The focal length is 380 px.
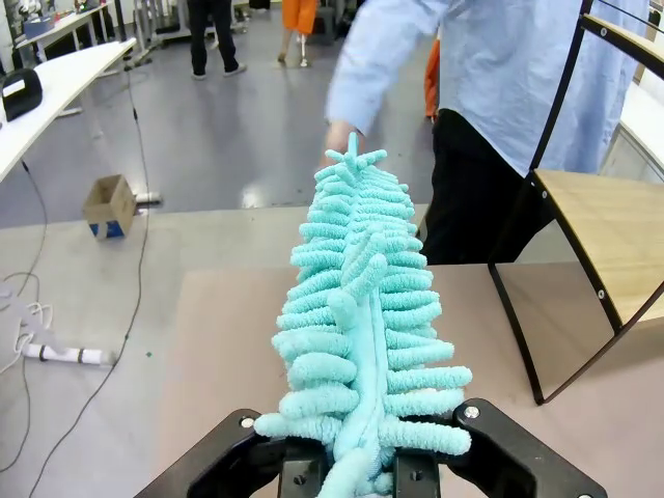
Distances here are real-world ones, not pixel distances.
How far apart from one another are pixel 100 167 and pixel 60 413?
1641mm

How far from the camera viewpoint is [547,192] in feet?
1.104

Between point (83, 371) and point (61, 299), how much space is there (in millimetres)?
431

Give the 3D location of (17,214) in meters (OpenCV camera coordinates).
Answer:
(-2.035, -0.260, 1.804)

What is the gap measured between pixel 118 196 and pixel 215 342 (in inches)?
61.55

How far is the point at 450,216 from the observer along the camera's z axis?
0.739 m

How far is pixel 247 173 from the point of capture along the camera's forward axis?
2.044 m

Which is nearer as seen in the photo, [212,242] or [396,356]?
[396,356]

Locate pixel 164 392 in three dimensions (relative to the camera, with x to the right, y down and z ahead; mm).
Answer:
(-177, 145, 351)

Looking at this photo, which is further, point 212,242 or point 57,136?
point 57,136

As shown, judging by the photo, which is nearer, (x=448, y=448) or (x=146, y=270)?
(x=448, y=448)

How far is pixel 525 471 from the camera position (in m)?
0.073

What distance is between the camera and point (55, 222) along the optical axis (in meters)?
1.748

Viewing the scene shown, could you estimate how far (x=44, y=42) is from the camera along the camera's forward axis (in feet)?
6.626

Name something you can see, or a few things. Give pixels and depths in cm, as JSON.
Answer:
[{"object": "teal fluffy duster", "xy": [363, 311], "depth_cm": 12.7}]

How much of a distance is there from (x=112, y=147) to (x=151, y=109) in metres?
0.563

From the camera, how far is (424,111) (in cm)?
261.4

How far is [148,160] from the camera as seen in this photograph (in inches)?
84.39
